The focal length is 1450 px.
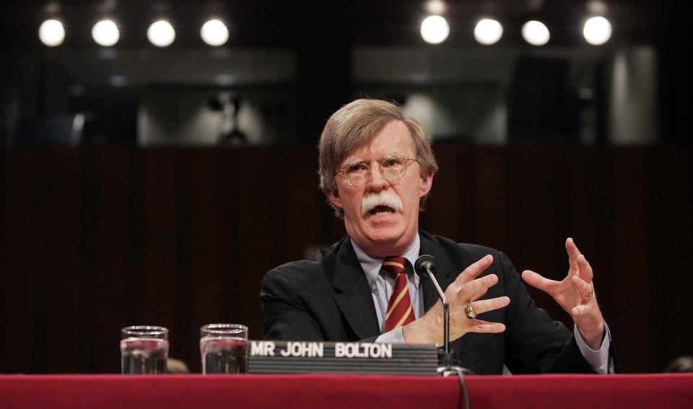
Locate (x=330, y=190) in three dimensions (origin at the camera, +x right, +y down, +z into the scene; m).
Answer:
(-0.05, -0.04, 4.18)

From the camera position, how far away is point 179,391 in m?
2.07

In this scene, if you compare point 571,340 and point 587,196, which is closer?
point 571,340

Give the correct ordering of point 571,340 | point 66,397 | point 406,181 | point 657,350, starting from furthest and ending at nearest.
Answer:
point 657,350, point 406,181, point 571,340, point 66,397

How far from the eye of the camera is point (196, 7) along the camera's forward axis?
9711 millimetres

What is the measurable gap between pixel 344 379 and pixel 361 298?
1647mm

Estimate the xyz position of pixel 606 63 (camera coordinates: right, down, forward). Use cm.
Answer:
(173, -94, 969)

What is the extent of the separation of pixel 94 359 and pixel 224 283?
0.96 metres

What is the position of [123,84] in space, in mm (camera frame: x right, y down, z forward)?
(-1490, -802, 9719)

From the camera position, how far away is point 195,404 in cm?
207

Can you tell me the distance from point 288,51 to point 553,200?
2.05 meters

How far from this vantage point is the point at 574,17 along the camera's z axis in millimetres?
9687

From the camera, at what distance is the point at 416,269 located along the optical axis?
3.13 m

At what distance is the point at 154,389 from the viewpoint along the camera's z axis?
2.06 m

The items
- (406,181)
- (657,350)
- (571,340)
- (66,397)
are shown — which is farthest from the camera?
(657,350)

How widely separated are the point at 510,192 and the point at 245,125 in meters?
1.84

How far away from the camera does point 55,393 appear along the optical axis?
205cm

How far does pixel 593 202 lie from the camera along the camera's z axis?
9508mm

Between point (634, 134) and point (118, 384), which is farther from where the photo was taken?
point (634, 134)

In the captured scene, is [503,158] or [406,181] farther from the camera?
[503,158]

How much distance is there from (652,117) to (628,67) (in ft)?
1.26

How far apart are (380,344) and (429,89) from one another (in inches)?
296

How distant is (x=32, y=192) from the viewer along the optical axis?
31.3 ft
